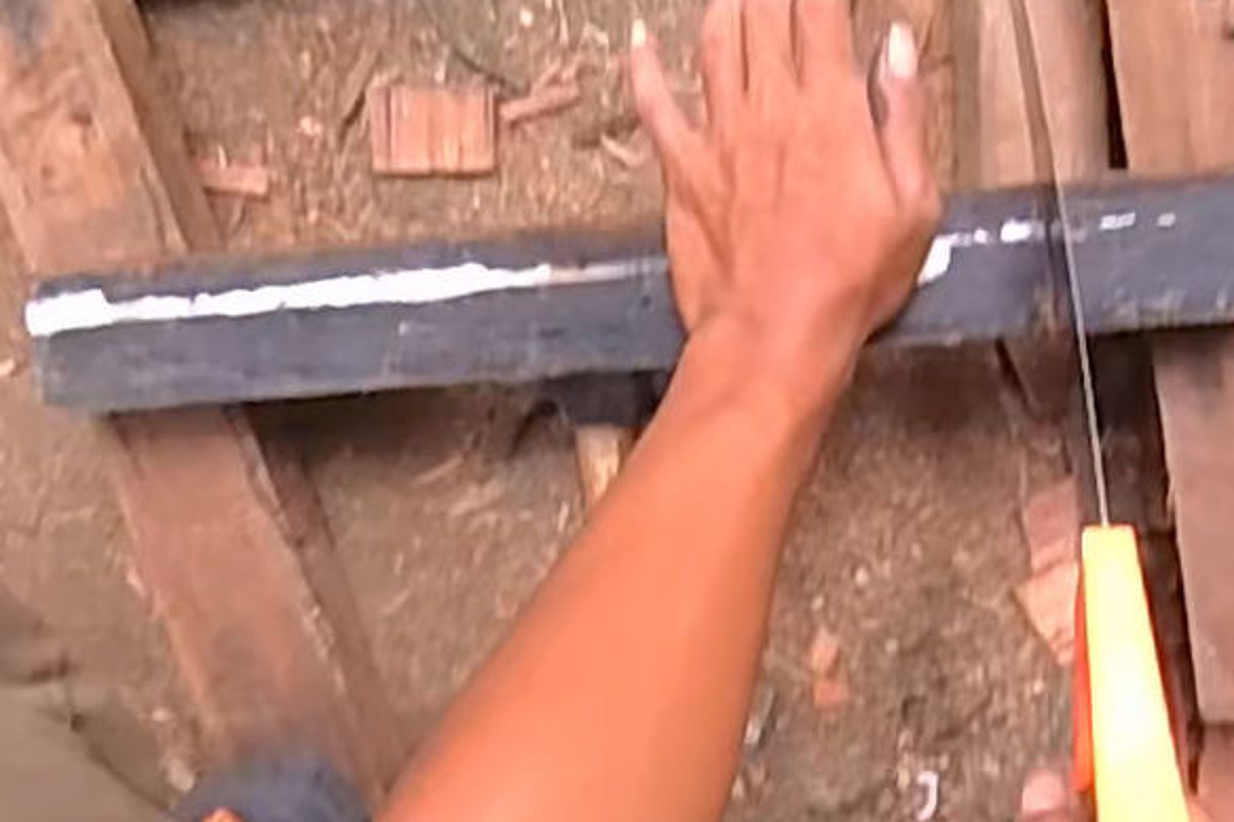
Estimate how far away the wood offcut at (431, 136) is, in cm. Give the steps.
Edge pixels: (366, 124), (498, 124)
Real size ≈ 5.9 cm
Size in the image = 498 − 366 = 132 px
Focal length ≈ 1350 px
Distance = focal length × real size ÷ size in the image = 1350 × 5.9 ÷ 132 = 60.3 cm
